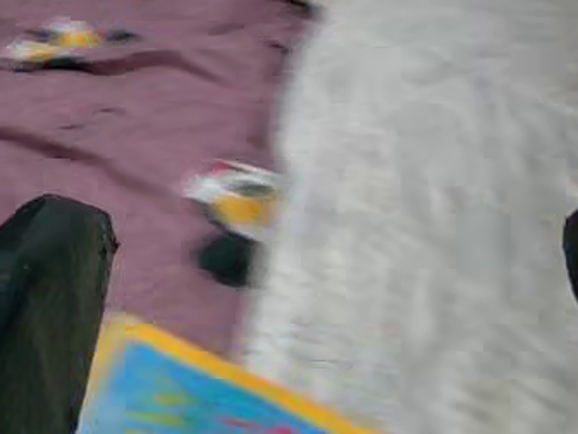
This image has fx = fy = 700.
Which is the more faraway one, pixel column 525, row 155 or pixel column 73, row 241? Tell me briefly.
Farther: pixel column 525, row 155
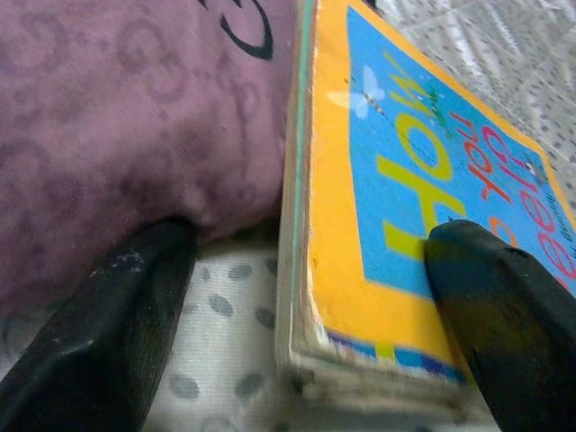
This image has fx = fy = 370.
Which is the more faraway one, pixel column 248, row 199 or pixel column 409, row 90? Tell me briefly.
Farther: pixel column 409, row 90
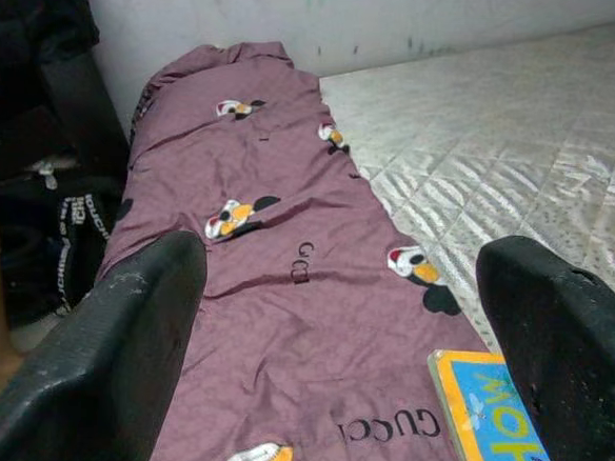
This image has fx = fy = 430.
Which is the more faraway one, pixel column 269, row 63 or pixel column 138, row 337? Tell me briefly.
Farther: pixel column 269, row 63
